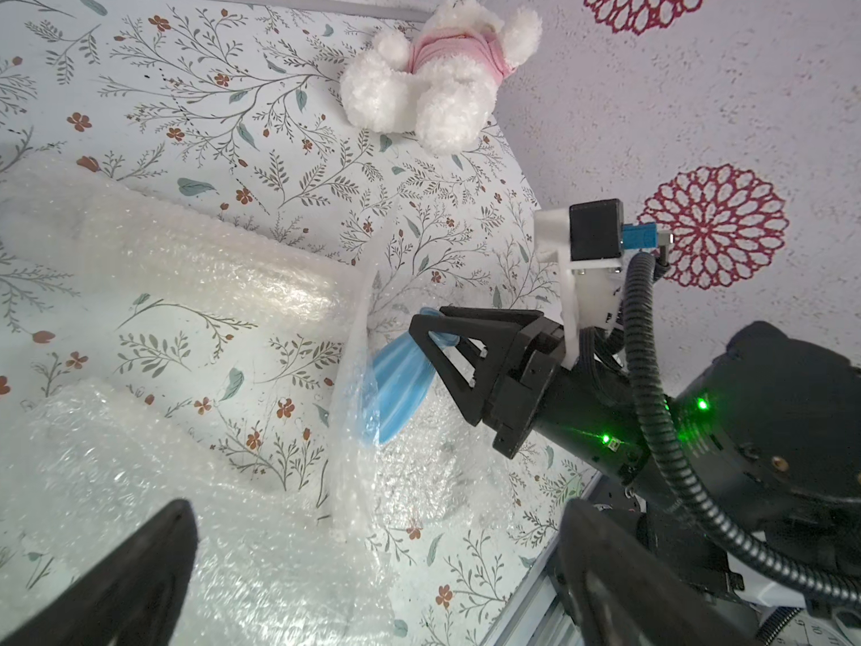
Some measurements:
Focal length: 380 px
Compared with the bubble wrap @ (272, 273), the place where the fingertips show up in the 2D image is lower.
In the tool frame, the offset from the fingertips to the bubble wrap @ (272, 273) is 0.088 metres left, 0.028 metres down and 0.216 metres forward.
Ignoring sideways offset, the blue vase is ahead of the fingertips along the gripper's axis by 0.184 metres.
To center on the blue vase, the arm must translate right.
